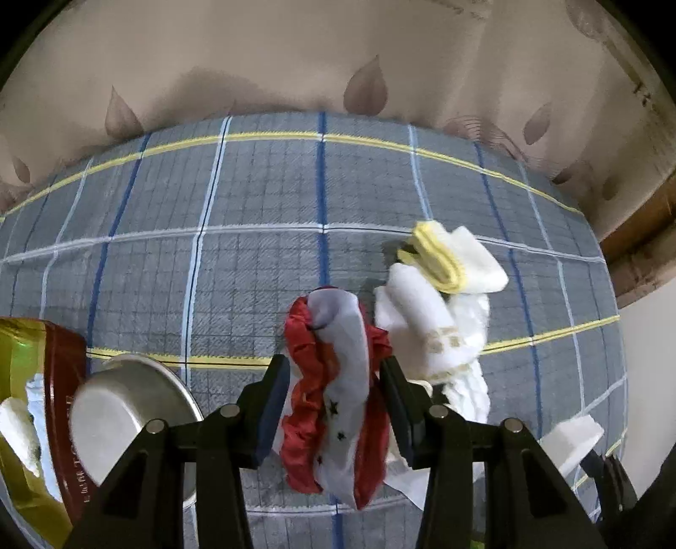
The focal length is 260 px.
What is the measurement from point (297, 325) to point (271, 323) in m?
0.05

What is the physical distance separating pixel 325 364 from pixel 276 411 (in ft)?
0.13

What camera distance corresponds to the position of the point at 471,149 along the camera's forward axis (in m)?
0.27

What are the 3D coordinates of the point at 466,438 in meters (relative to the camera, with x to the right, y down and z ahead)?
(0.039, 0.044, 0.060)

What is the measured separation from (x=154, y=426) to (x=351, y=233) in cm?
19.2

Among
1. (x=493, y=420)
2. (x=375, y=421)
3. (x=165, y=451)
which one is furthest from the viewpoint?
(x=493, y=420)

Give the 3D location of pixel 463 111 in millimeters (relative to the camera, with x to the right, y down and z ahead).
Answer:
(166, -229, 240)

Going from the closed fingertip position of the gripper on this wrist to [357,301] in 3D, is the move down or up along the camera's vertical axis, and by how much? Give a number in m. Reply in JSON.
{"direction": "up", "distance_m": 0.030}

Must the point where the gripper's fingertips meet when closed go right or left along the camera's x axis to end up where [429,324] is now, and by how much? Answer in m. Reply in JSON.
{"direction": "right", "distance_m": 0.054}

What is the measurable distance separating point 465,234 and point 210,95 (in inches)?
11.38

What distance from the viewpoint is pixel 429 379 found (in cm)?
13.4

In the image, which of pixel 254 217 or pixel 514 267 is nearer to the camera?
pixel 254 217

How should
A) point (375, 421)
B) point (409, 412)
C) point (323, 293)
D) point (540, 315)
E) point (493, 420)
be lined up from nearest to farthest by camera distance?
1. point (409, 412)
2. point (375, 421)
3. point (323, 293)
4. point (493, 420)
5. point (540, 315)

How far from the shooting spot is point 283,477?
140 millimetres

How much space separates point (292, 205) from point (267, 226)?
30 millimetres

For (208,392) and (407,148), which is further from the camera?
(407,148)

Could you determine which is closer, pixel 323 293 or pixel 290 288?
pixel 323 293

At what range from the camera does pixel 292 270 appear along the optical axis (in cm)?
19.4

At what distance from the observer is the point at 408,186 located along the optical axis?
0.794ft

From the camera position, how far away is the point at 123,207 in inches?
7.50

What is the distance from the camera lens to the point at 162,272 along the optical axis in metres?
0.18

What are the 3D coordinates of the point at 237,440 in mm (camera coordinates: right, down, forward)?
(-30, 47, 68)

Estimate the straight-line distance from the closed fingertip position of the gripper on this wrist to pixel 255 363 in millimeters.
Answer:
66

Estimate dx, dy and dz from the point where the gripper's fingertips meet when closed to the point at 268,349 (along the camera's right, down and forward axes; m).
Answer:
(-0.044, 0.005, 0.041)

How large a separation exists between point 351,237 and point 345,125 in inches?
5.46

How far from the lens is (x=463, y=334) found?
5.63 inches

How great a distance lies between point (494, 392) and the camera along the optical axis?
0.18 metres
